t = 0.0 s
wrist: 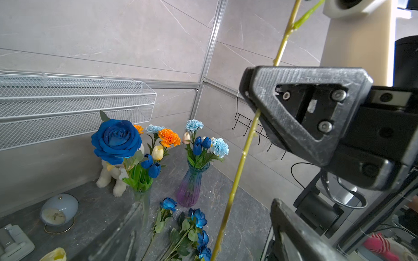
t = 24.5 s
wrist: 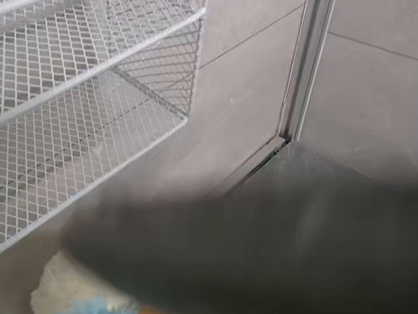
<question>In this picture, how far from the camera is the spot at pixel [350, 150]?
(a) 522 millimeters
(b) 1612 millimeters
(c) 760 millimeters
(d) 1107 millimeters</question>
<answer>(c) 760 millimeters</answer>
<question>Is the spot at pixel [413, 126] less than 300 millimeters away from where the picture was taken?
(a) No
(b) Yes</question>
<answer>(a) No</answer>
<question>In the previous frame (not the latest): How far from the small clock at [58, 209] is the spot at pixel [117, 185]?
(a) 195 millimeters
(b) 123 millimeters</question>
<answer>(a) 195 millimeters</answer>
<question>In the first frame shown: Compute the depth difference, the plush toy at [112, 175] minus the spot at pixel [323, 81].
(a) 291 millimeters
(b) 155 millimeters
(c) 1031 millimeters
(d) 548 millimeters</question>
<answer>(d) 548 millimeters</answer>
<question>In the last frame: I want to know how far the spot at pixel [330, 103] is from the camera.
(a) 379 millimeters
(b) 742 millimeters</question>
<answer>(b) 742 millimeters</answer>
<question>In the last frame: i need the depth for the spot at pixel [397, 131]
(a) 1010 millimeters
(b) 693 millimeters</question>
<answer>(b) 693 millimeters</answer>
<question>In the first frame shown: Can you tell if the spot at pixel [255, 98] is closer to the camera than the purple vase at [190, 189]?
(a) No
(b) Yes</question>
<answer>(b) Yes</answer>
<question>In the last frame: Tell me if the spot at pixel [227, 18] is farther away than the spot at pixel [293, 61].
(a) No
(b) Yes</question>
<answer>(a) No</answer>
